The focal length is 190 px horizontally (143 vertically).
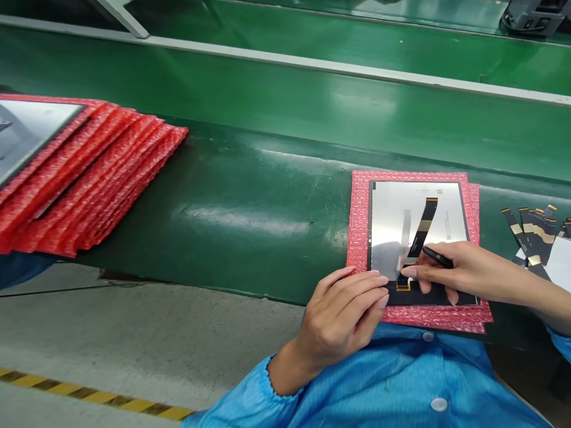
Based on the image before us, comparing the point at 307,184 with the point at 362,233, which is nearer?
the point at 362,233

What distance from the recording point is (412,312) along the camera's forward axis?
0.195m

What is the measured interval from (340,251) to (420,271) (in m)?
0.119

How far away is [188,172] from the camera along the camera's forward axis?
418mm

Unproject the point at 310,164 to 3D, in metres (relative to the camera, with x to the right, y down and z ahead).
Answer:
(0.040, -0.115, 0.341)

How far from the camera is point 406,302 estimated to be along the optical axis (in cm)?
20.6

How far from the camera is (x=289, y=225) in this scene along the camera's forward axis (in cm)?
31.5

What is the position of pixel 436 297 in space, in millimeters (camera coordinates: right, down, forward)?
(183, 148, 190)

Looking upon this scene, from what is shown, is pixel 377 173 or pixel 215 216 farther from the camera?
pixel 215 216

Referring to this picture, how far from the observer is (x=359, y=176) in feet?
0.939

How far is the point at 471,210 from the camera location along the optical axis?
200 millimetres

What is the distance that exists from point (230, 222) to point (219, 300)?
100.5 centimetres

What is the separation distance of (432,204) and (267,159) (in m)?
0.300

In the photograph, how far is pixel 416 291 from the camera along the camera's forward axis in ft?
0.661

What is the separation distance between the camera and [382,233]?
0.242m

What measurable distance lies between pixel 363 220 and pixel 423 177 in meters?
0.139

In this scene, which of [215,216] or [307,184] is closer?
[307,184]

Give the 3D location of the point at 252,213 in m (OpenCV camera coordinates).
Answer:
(-0.047, -0.001, 0.348)

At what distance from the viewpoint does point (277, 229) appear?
0.321 metres

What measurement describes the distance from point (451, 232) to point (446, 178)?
120 mm

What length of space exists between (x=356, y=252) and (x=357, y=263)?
0.020 m
